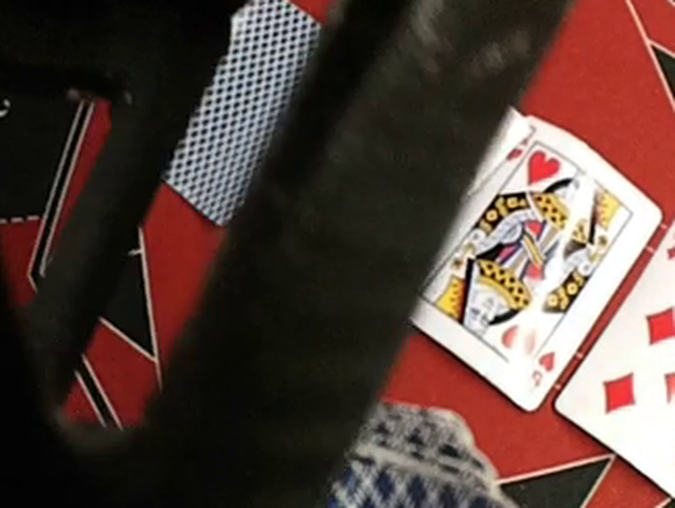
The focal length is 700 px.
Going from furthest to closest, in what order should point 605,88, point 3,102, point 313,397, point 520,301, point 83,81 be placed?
1. point 3,102
2. point 605,88
3. point 520,301
4. point 83,81
5. point 313,397

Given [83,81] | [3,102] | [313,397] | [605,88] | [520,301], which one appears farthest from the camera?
[3,102]

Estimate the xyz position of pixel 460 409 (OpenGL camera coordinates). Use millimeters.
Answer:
(40, -49, -216)

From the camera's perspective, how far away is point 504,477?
208 millimetres

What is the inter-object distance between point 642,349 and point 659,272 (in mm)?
27

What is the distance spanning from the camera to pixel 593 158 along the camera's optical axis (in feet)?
0.755

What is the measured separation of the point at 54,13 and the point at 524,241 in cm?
16.8

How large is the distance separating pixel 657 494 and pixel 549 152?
11.9 cm

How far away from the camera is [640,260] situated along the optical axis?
22.1 cm

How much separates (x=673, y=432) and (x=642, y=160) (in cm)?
9.4

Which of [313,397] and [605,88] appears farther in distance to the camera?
[605,88]

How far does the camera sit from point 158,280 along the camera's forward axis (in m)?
0.240

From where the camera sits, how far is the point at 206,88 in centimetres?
11.0

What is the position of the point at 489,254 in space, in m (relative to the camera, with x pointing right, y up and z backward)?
(0.049, 0.000, -0.223)

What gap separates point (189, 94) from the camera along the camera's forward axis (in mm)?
108

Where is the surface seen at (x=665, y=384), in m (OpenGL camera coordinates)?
(0.106, -0.041, -0.205)

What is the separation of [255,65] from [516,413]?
6.04 inches

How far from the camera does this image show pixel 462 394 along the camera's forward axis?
0.711 ft

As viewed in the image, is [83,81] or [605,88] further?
[605,88]

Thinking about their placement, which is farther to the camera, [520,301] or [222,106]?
[222,106]

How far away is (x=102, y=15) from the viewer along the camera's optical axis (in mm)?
100

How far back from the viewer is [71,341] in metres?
0.095

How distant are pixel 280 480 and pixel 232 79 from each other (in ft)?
0.770
